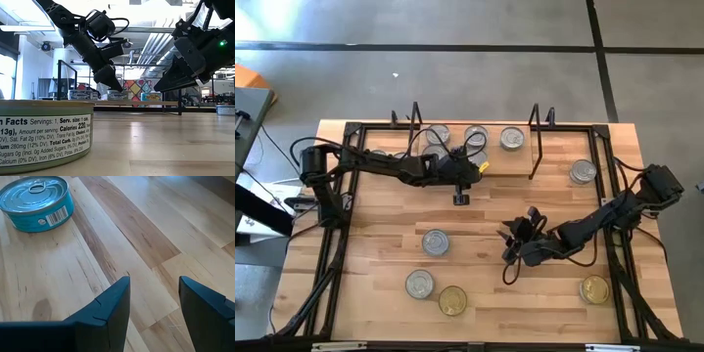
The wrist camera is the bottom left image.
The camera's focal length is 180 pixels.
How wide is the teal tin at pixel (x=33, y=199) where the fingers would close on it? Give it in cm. Probably around 7.6cm.
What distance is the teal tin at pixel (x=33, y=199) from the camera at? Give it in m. The depth is 0.213m.
